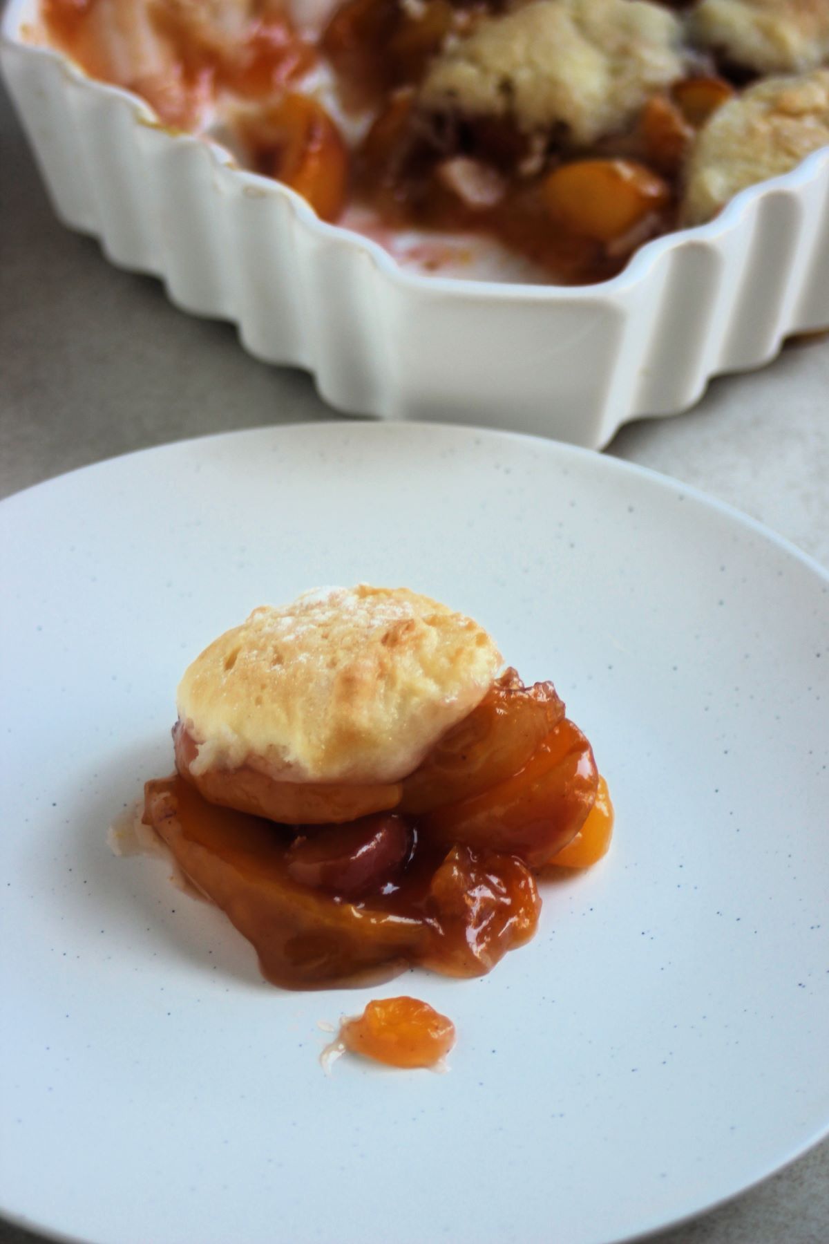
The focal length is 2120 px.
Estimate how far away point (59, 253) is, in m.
0.745
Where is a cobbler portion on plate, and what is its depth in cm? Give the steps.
Pixel: (371, 790)
Opposite edges: (177, 757), (609, 827)
Size in pixels = √((609 − 177)² + (827 − 757)²) = 438 px
Real size ≈ 9.7 cm
Distance = focal length × real size / size in pixels = 2120 × 9.7 / 438 = 46.9 cm
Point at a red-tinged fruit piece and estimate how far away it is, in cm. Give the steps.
Pixel: (349, 855)
Opposite edges: (286, 867), (410, 841)
Size in pixels = √((410 − 286)² + (867 − 841)²) = 127 px
Real size ≈ 2.8 cm
Distance = focal length × real size / size in pixels = 2120 × 2.8 / 127 = 46.7 cm
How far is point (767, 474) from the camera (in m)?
0.651
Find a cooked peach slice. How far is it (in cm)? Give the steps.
Pixel: (273, 897)
Opposite edges: (144, 797), (393, 967)
Size in pixels = √((393 − 144)² + (967 − 797)²) = 301 px
Real size ≈ 6.5 cm
Distance = focal length × real size / size in pixels = 2120 × 6.5 / 301 = 45.8 cm
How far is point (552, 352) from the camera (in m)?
0.583
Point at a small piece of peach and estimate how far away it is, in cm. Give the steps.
Pixel: (603, 197)
Opposite edges: (544, 200), (669, 193)
Size in pixels = √((669 − 544)² + (200 − 193)²) = 125 px
Real size ≈ 3.9 cm
Distance = focal length × real size / size in pixels = 2120 × 3.9 / 125 = 66.1 cm
